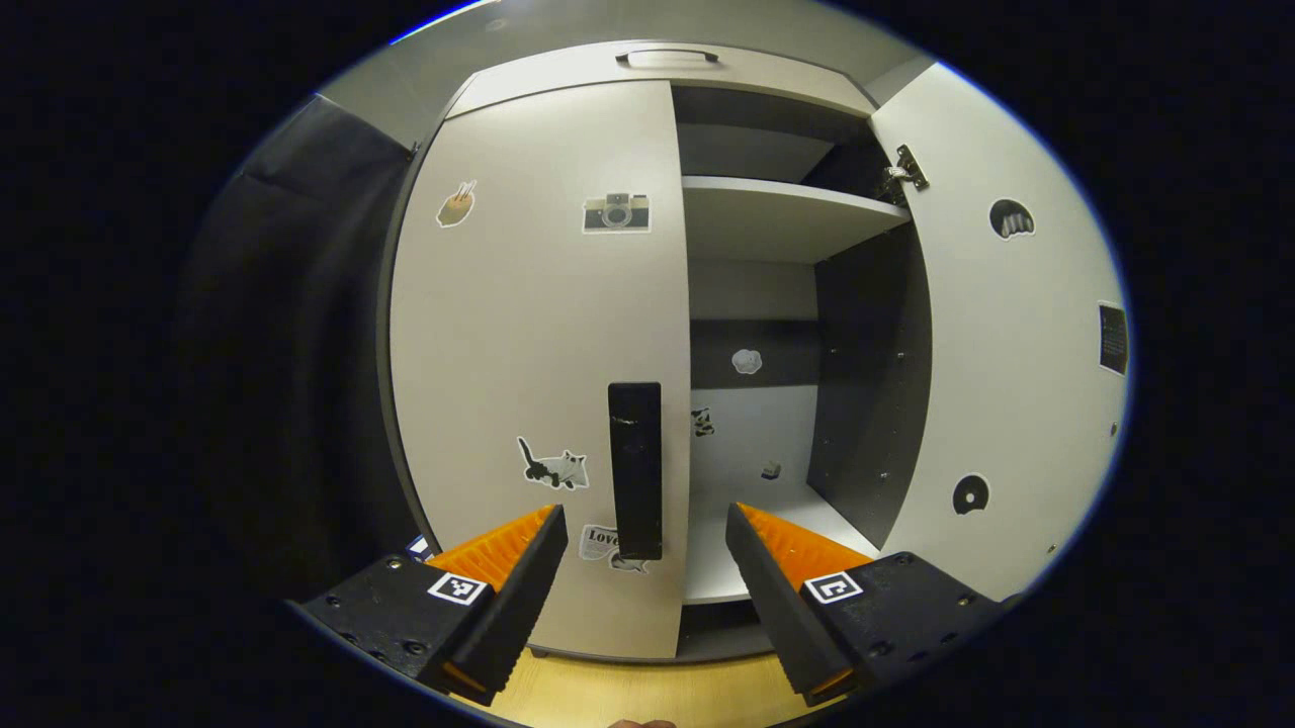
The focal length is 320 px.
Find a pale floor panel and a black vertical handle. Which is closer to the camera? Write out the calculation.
Pale floor panel: pixel (708, 573), depth ≈ 31.5 cm
Black vertical handle: pixel (635, 471), depth ≈ 18.2 cm
Depths: 18.2 < 31.5
Answer: black vertical handle
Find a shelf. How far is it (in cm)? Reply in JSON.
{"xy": [779, 207], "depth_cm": 26.8}
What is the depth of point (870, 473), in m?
0.331
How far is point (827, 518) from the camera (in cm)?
38.7
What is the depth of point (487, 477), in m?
0.227
